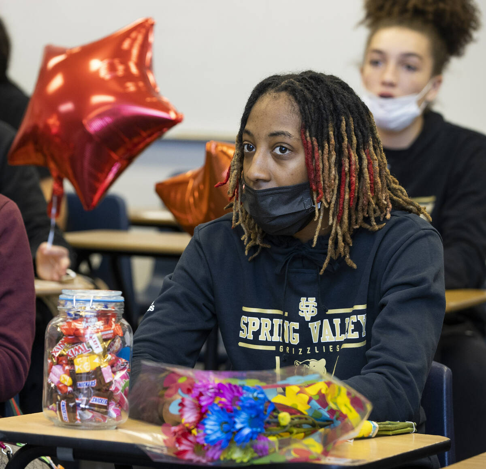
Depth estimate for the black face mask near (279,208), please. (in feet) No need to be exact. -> approximately 7 ft
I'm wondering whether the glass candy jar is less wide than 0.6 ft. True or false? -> true
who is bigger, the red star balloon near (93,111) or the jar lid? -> the red star balloon
